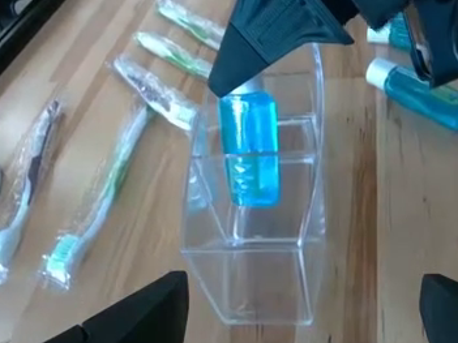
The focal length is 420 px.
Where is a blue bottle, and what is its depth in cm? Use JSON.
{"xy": [245, 106], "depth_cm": 24.0}
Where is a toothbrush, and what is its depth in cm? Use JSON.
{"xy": [3, 245], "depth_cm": 30.5}
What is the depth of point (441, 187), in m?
0.285
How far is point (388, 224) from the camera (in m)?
0.273
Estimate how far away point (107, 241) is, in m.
0.303
